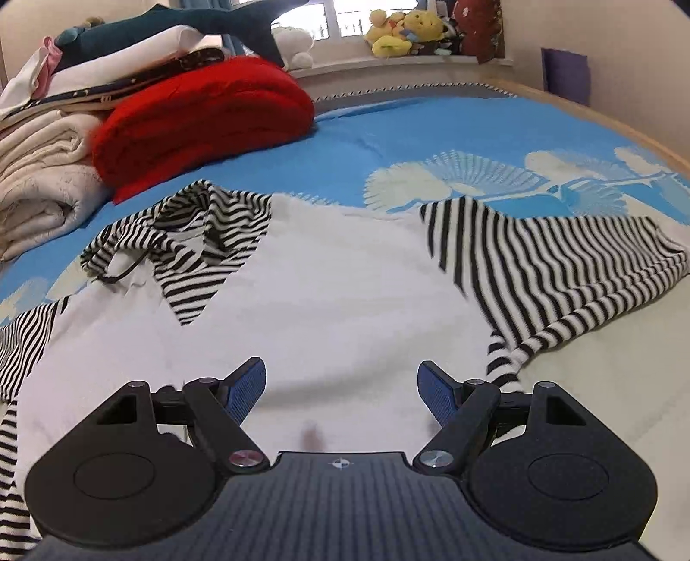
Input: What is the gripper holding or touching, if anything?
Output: No object clearly held
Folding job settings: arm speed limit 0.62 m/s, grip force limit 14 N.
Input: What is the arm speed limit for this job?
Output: 0.62 m/s
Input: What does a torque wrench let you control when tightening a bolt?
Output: The tightening torque
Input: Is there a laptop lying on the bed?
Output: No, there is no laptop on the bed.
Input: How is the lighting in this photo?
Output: Bright, even indoor light
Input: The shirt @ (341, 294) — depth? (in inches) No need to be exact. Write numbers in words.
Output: Eleven inches
